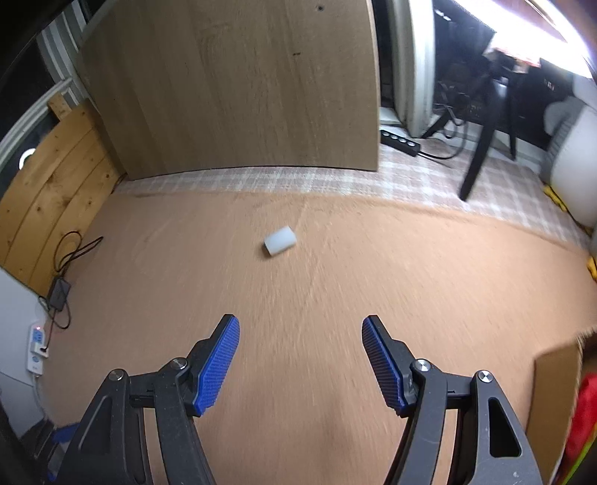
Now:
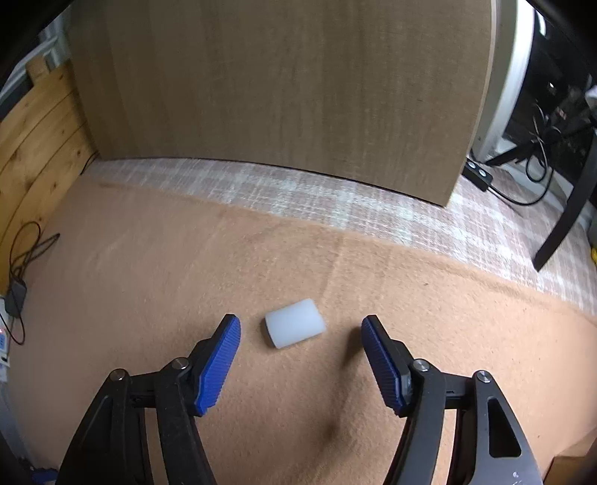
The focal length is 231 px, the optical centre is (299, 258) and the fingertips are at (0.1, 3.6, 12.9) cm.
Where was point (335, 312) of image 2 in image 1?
[303, 234]
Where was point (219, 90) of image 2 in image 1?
[222, 116]
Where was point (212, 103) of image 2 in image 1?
[220, 129]
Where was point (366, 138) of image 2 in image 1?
[315, 139]
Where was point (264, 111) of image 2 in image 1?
[254, 132]
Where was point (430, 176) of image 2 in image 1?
[360, 153]
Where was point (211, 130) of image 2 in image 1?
[222, 148]
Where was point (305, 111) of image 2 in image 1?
[277, 129]
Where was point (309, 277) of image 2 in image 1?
[288, 219]
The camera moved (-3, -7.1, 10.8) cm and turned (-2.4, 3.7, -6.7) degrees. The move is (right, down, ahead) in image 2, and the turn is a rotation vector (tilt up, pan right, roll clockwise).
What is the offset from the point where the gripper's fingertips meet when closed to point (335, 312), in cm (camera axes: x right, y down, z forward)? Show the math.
In image 1: (303, 234)
Lens distortion: small
Without the rotation = (303, 234) rotated by (2.4, -3.7, 6.7) degrees = (291, 224)
Shift in y = 224 - 312 = -88 px
Pixels from centre = 224 - 258 = -34 px
Depth = (focal length * move down - pixels from centre * move ahead) / shift = (231 * (-7.1) - (-34) * 10.8) / (-88) = (-1640.1 - (-367.2)) / (-88) = -1272.9 / (-88) = 14.5 cm
Right of the camera = (x - centre x) * depth / focal length = (335 - 299) * 14.5 / 231 = 2.3 cm
Down from the camera = (y - centre y) * depth / focal length = (312 - 258) * 14.5 / 231 = 3.4 cm
Offset = (right, down, depth) - fingertips = (2.3, 3.4, 14.5) - (0.1, 3.6, 12.9) = (2.2, -0.2, 1.6) cm
Would closing now pinch that exact spot? maybe
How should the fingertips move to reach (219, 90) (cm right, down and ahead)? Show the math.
In image 1: (222, 116)
Lens distortion: too large to triangulate
Depth: about 17.0 cm
Right of the camera: about -7.8 cm
Down from the camera: about -16.4 cm
Offset = (right, down, depth) - fingertips = (-7.8, -16.4, 17.0) - (0.1, 3.6, 12.9) = (-7.9, -20.0, 4.1) cm
Would closing now pinch that exact spot? no
